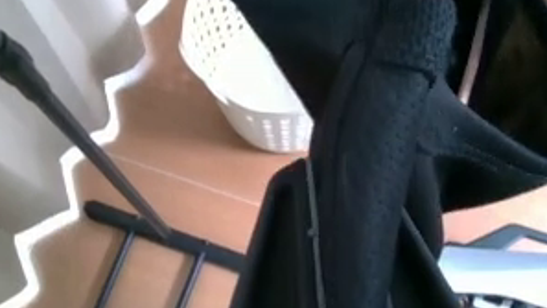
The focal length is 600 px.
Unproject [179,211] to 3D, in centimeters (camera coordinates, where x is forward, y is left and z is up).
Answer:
(134.5, 21.2, -13.0)

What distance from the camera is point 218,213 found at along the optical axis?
4.386ft

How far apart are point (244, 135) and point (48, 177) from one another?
0.422m

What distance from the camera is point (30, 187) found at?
112.3cm

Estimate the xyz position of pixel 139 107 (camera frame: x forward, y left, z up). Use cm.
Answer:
(144.8, 32.1, 10.8)

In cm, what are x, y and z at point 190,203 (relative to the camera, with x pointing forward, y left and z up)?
(134.9, 18.7, -11.3)

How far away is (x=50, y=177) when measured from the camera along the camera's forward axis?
1.180 meters

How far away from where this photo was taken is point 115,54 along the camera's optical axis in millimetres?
1226

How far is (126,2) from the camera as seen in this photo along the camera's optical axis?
1.188 meters

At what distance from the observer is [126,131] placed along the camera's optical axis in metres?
1.427

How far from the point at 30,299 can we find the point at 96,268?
0.158m

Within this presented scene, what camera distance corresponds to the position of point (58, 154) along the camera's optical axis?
1169 mm

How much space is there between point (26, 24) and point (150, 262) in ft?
1.903

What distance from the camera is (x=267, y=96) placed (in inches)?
53.45

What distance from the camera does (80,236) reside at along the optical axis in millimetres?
1337
